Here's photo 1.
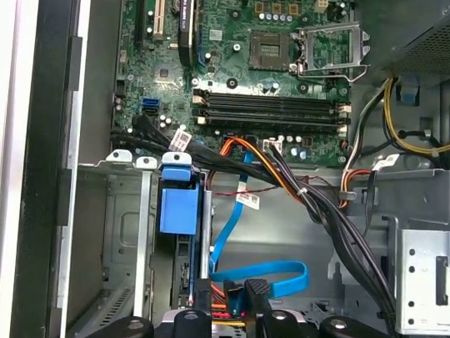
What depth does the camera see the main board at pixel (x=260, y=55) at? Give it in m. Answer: 0.349
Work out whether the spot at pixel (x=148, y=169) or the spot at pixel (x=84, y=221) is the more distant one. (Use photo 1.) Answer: spot at pixel (x=84, y=221)
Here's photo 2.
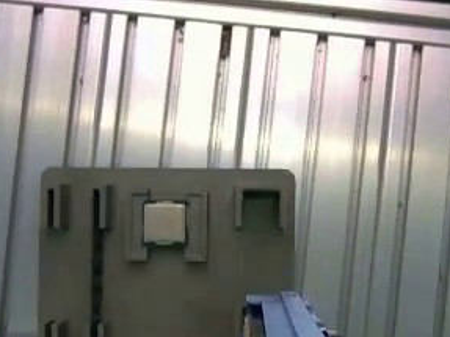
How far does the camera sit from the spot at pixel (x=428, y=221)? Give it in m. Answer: 0.507
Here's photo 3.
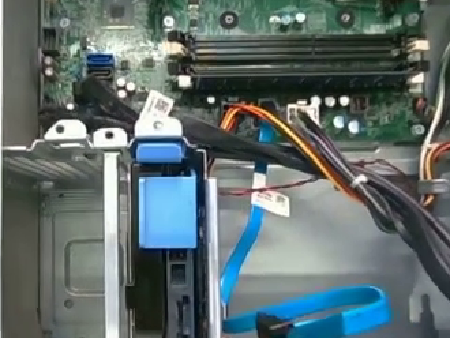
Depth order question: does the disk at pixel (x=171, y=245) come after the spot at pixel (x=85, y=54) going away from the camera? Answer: No
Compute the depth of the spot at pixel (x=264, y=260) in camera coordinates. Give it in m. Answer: 0.356
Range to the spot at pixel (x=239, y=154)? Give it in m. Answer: 0.288
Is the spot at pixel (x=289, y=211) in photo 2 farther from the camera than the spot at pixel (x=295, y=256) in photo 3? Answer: Yes
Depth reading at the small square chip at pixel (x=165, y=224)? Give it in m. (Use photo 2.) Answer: 0.495
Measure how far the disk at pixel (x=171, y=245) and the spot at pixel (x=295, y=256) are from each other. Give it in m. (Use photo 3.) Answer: 0.179
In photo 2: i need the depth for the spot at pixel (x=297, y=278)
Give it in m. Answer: 0.506
